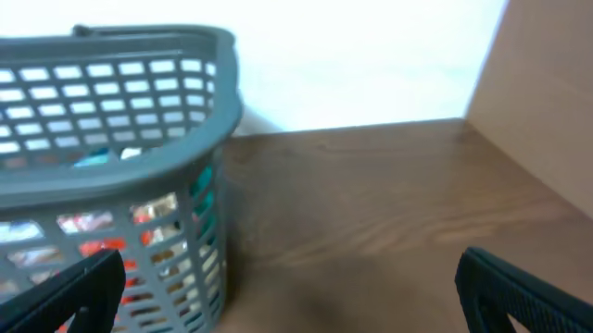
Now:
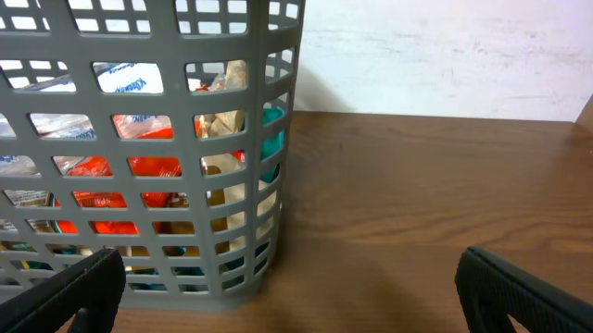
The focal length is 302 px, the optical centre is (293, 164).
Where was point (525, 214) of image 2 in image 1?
[419, 215]
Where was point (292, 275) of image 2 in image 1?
[243, 303]
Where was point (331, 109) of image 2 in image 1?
[266, 131]
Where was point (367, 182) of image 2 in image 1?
[299, 206]
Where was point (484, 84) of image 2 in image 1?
[391, 97]
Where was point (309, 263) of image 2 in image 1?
[257, 290]
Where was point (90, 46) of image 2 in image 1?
[73, 239]
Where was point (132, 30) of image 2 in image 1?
[68, 112]
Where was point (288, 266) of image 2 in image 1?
[240, 297]
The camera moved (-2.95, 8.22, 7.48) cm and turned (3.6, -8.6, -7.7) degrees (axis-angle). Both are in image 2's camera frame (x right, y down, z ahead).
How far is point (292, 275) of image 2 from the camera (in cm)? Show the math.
Match in image 1: (243, 303)
Lens distortion: small
Corrected for the turn = (243, 303) rotated by (-3.6, 8.6, 7.7) degrees = (268, 319)
Disparity in y = 319 - 275 = 44 px
Pixels from centre = 319 - 164 = 155 px
Depth = (focal length × move down - pixels from centre × move ahead) / disparity = (302 × 8.22 - 155 × 7.48) / 44 = (2482.44 - 1159.4) / 44 = 1323.04 / 44 = 30.1 cm
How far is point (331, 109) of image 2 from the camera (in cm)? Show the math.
Match in image 1: (266, 131)
Lens distortion: small
Corrected for the turn = (266, 131) rotated by (-3.6, 8.6, 7.7) degrees = (315, 150)
Disparity in y = 150 - 109 = 41 px
Pixels from centre = 150 - 164 = -14 px
Depth = (focal length × move down - pixels from centre × move ahead) / disparity = (302 × 8.22 - (-14) × 7.48) / 41 = (2482.44 - (-104.72)) / 41 = 2587.16 / 41 = 63.1 cm
